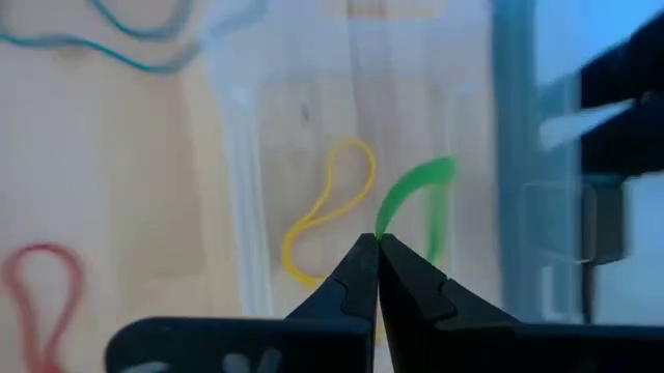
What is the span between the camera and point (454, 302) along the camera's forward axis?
0.062 m

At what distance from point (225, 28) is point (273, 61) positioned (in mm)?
29

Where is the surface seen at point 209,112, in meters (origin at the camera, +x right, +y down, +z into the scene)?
(-0.066, -0.041, 0.176)

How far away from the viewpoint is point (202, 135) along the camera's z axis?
0.177 metres

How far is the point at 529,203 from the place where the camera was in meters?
0.197

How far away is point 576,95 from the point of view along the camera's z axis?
0.708 ft

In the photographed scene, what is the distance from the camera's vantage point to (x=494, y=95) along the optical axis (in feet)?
0.677

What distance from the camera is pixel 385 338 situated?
20.3 centimetres

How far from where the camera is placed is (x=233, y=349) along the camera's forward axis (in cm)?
3.6

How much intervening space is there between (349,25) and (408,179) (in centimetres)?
9.4

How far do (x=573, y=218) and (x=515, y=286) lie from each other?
0.066 meters

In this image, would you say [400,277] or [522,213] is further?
[522,213]

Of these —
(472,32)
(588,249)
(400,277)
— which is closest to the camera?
(400,277)

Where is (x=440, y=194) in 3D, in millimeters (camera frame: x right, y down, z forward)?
(64, 2, 204)

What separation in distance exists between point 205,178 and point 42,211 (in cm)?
8.0

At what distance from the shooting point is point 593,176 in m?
0.170

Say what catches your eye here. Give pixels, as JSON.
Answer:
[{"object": "yellow rubber band", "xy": [331, 211]}, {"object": "green rubber band", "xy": [416, 199]}]

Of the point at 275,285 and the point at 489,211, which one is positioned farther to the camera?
the point at 489,211
